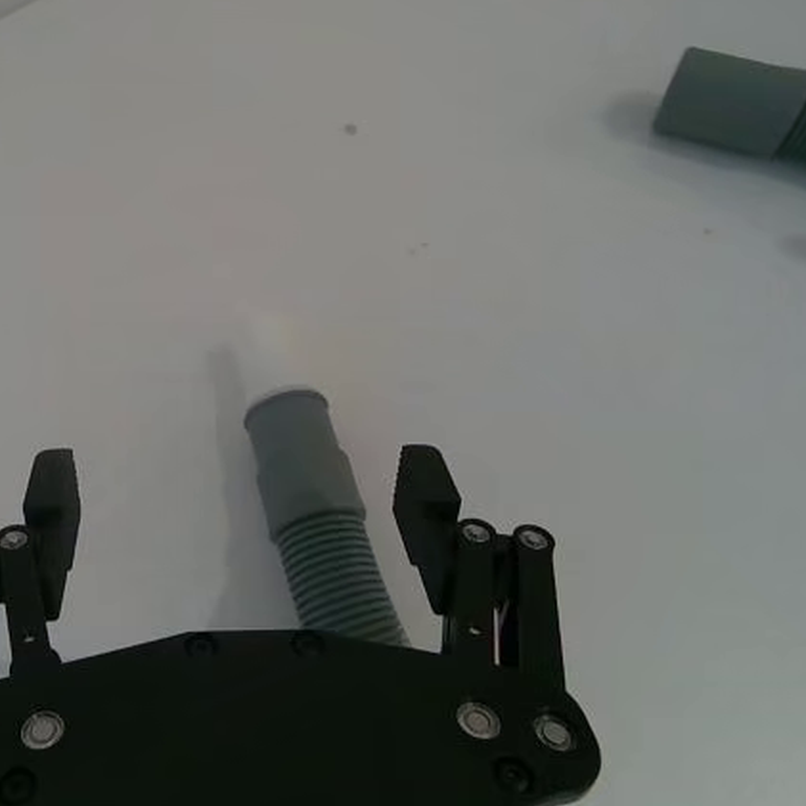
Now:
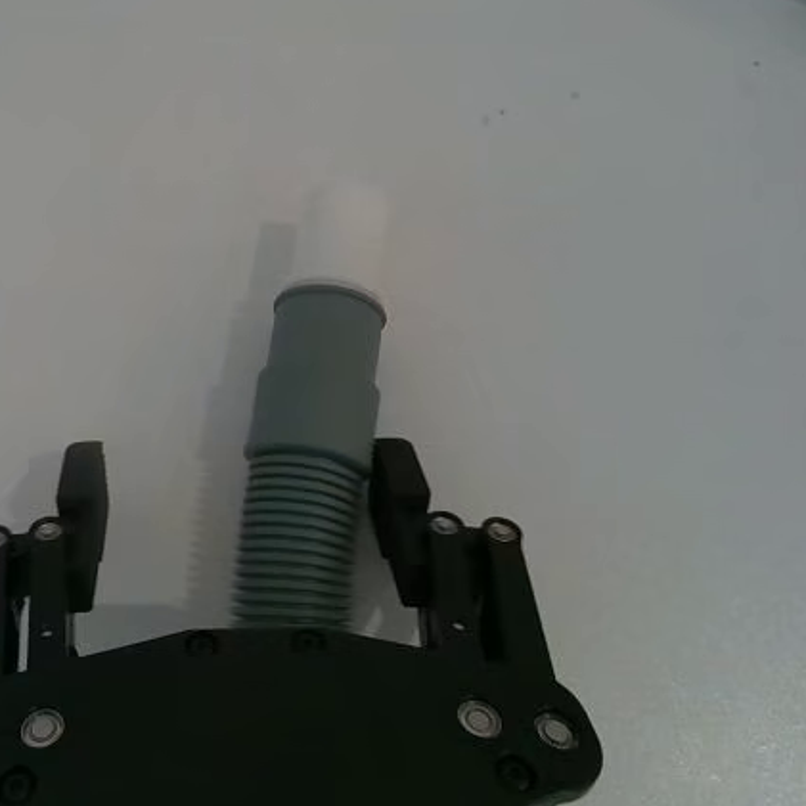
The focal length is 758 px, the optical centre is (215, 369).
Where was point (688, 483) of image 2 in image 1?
[589, 526]
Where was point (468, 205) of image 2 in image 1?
[397, 320]
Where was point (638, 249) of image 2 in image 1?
[536, 343]
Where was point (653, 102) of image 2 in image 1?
[540, 224]
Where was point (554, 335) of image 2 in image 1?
[473, 417]
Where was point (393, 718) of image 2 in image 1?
on the gripper
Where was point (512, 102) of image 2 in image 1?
[426, 234]
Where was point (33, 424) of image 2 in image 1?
hidden
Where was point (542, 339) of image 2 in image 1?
[464, 421]
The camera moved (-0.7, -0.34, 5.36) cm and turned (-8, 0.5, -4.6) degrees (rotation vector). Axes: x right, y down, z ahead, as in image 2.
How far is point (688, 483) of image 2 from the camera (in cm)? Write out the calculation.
Match in image 1: (589, 526)
Lens distortion: small
Corrected for the turn = (589, 526) rotated by (8, -0.5, 4.6) degrees = (564, 446)
Parallax in x = 564 − 688 = -124 px
Pixels from centre = 564 − 215 = 349 px
Depth = (focal length × move right − pixels from centre × move ahead) / parallax = (758 × (-0.7) − 349 × 5.36) / (-124) = (-530.6 − 1870.64) / (-124) = -2401.24 / (-124) = 19.4 cm
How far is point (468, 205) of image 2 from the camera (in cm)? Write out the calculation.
Match in image 1: (397, 320)
Lens distortion: small
Corrected for the turn = (397, 320) rotated by (8, -0.5, 4.6) degrees = (401, 227)
Parallax in x = 401 − 468 = -67 px
Pixels from centre = 401 − 215 = 186 px
Depth = (focal length × move right − pixels from centre × move ahead) / parallax = (758 × (-0.7) − 186 × 5.36) / (-67) = (-530.6 − 996.96) / (-67) = -1527.56 / (-67) = 22.8 cm
